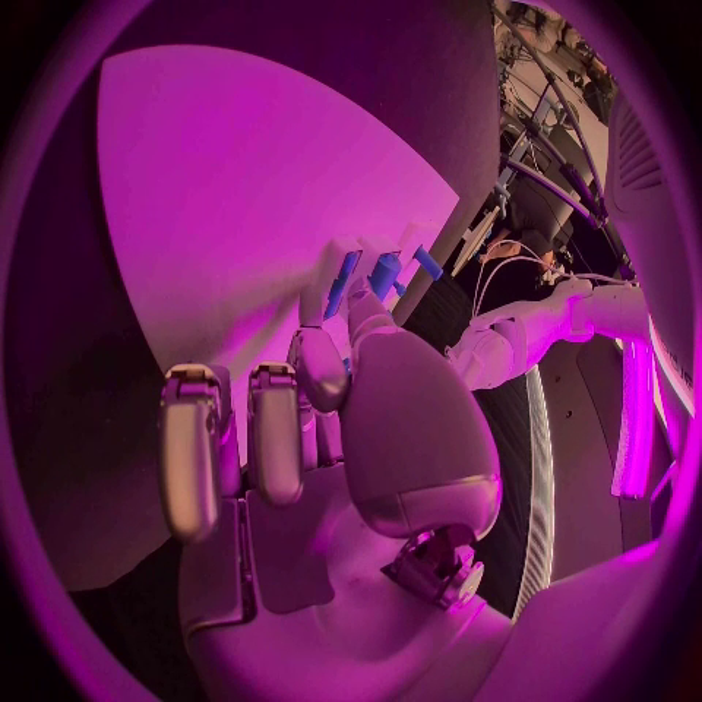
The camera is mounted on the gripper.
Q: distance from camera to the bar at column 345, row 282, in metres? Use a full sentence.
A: The estimated depth of the bar at column 345, row 282 from the camera is 0.138 m.
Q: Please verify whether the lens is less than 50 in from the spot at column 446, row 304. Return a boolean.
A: False
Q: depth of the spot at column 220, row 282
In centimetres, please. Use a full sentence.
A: The z-distance from the camera to the spot at column 220, row 282 is 7.7 cm.
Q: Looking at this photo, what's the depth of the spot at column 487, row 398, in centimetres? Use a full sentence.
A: The distance from the camera to the spot at column 487, row 398 is 149.9 cm.
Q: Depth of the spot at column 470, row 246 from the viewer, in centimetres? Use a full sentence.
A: From where the picture was taken, the spot at column 470, row 246 is about 131.6 cm away.
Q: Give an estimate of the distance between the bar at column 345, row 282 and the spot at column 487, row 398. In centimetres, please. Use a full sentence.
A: distance from the bar at column 345, row 282 to the spot at column 487, row 398 is roughly 192.8 cm
